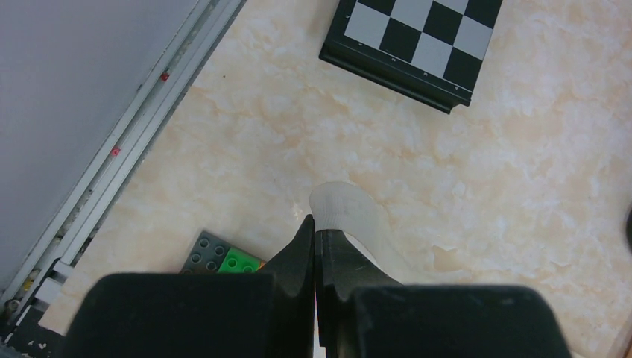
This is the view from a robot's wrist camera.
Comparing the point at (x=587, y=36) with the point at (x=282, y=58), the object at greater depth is the point at (x=587, y=36).
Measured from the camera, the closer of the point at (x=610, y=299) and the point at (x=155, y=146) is the point at (x=155, y=146).
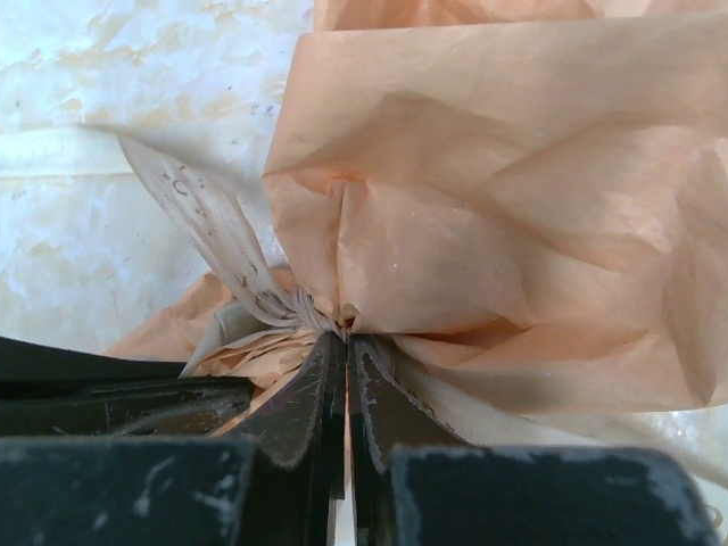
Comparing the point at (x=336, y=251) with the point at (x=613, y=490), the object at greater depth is the point at (x=336, y=251).
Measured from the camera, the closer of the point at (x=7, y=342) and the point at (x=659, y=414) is the point at (x=7, y=342).
